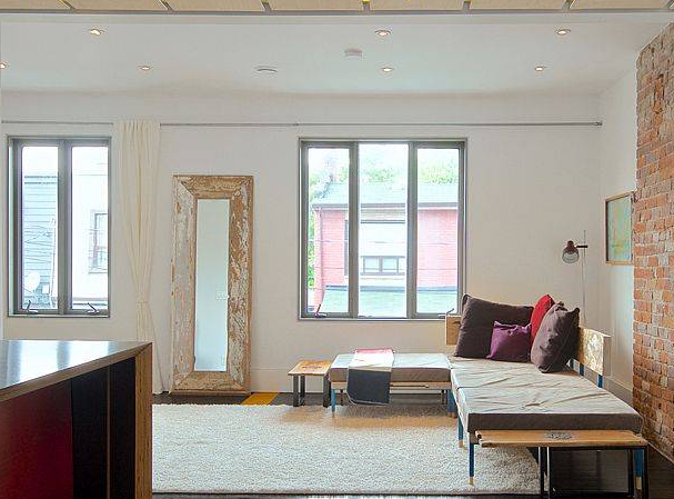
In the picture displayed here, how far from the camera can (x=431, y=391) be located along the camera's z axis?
6.58 m

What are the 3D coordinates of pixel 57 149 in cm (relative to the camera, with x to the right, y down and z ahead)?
(-270, -95, 704)

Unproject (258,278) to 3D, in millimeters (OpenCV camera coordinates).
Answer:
(-744, 280, 6783)

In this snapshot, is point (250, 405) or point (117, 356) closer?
point (117, 356)

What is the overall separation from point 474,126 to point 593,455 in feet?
11.1

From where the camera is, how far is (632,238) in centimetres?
542

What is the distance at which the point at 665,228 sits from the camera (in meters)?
4.57

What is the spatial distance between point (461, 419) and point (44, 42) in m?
3.90

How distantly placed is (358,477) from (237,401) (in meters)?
2.52

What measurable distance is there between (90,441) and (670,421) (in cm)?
375

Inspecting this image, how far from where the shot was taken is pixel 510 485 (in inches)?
150

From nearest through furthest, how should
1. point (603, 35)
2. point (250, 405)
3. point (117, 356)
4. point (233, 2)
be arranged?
1. point (117, 356)
2. point (233, 2)
3. point (603, 35)
4. point (250, 405)

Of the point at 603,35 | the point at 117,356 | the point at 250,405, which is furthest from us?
the point at 250,405

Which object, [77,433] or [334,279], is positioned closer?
[77,433]

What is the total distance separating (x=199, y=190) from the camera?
268 inches

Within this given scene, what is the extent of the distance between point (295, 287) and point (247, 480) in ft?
9.92

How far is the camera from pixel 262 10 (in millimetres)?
3612

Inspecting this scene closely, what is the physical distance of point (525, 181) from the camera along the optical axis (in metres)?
6.73

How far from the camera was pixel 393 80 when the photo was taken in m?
6.18

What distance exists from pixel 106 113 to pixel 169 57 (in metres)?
1.58

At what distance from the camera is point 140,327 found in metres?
6.72

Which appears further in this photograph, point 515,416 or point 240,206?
point 240,206

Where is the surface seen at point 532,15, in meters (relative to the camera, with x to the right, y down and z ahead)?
(0.95, -1.13, 3.59)
